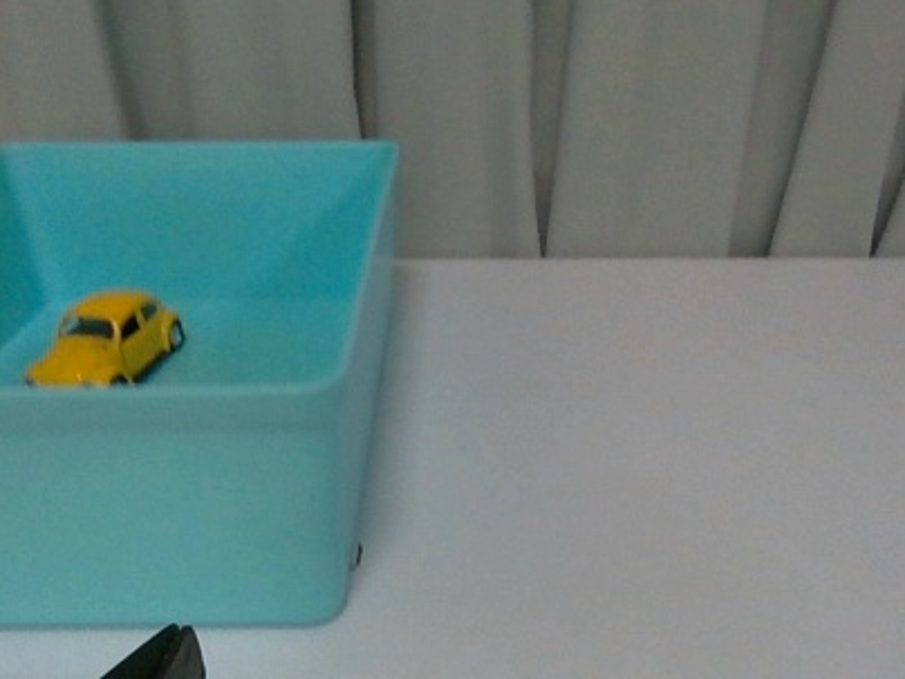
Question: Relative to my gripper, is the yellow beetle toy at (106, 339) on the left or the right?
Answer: Left

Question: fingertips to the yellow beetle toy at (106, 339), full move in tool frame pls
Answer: Left 20.2 cm, down 12.4 cm, forward 36.8 cm

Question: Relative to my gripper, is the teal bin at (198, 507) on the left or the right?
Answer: Left

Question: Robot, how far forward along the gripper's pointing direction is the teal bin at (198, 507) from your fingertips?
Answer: ~17.2 cm

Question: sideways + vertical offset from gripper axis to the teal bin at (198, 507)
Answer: Left 9.8 cm, down 10.0 cm

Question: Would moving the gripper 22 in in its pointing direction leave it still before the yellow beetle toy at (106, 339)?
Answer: No

